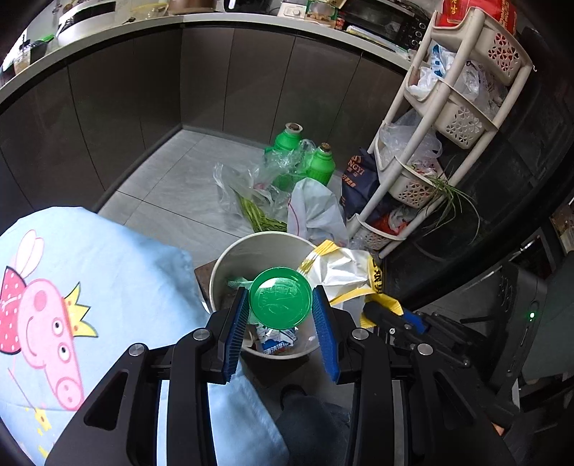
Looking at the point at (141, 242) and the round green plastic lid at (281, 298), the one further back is the point at (141, 242).
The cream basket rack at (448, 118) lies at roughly thirty-eight centimetres from the camera.
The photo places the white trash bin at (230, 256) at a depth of thirty-three centimetres.
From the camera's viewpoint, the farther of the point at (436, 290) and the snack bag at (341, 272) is the point at (436, 290).
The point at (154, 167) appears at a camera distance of one hundred centimetres.
